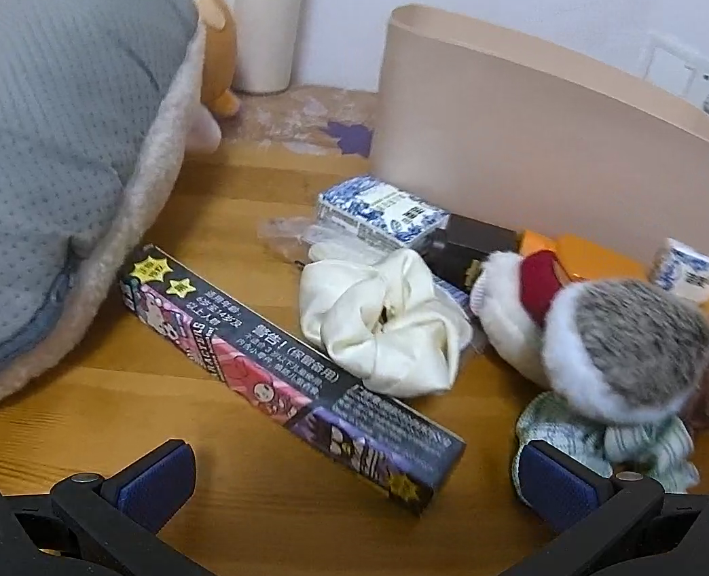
Operator: What's the z-distance of the point at <196, 250> from the camera?
Robot: 10.3 inches.
Operator: Work out how far the point at <642, 455> is from the point at <655, 221>.
Robot: 7.0 inches.
Operator: Which is the more distant of the point at <105, 75> and the point at <655, 221>?
Robot: The point at <655, 221>.
Operator: Checking: how far is the point at <49, 99> from my camera right now?
Robot: 6.4 inches.
Operator: Can you tell how far the point at <304, 510> is from the camera?
Robot: 6.3 inches.
Operator: Give me the range from the camera to the point at <398, 515>.
Robot: 6.5 inches.
